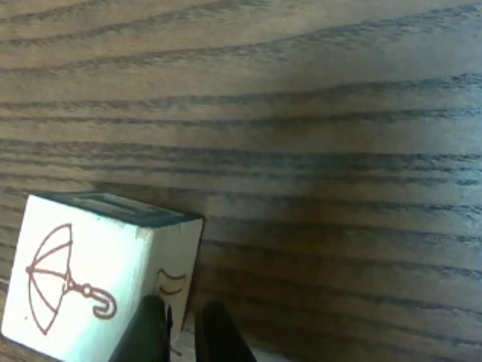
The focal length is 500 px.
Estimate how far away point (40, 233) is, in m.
0.098
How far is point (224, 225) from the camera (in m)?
0.118
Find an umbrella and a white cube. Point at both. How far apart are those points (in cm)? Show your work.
Umbrella: pixel (50, 274), depth ~ 9.6 cm
White cube: pixel (107, 248), depth ~ 9.4 cm
Offset across the image ~ 1.3 cm
Depth offset = 9.6 - 9.4 = 0.2 cm
Straight-line distance = sqrt(offset across the image**2 + depth offset**2) = sqrt(1.3**2 + 0.2**2) = 1.3 cm
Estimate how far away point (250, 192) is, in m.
0.116
